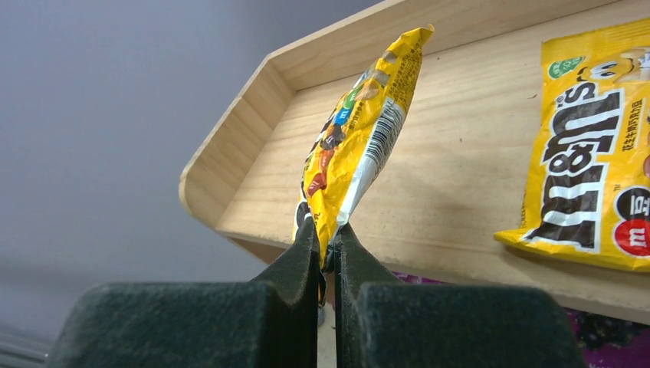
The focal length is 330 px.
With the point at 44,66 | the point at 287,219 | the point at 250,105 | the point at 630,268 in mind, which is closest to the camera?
the point at 630,268

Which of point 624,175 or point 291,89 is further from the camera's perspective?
point 291,89

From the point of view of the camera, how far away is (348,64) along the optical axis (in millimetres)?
324

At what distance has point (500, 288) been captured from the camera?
0.113ft

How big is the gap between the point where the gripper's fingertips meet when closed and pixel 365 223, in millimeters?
63

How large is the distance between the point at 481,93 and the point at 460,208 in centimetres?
8.8

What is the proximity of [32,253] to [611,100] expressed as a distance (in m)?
0.80

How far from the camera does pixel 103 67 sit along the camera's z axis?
51.0cm

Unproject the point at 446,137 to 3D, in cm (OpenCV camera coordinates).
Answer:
(7.3, -3.3, 21.1)

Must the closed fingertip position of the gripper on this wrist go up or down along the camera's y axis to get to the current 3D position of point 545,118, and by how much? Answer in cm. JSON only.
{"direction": "up", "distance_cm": 5.0}

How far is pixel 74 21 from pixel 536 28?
1.919 feet

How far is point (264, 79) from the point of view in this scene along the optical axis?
36.3 cm

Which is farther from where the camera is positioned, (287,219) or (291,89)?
(291,89)

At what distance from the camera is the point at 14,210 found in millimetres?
547

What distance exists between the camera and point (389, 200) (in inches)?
8.17

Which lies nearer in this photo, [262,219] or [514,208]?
[514,208]

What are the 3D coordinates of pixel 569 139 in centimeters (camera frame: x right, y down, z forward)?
(10.3, -2.1, 14.2)

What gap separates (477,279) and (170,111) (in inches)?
22.18

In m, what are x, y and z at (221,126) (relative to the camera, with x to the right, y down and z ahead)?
(-0.108, -0.062, 0.326)

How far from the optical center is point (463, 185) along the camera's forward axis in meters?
0.18

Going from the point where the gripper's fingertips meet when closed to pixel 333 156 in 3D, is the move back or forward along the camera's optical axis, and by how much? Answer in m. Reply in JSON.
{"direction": "back", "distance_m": 0.023}

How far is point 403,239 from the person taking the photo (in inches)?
7.26

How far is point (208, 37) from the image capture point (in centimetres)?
54.0

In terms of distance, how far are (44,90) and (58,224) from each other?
0.23 m

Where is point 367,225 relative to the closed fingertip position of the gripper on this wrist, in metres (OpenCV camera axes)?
(0.024, 0.007, 0.056)

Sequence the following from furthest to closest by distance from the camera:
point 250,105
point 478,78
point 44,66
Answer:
point 44,66 > point 250,105 > point 478,78
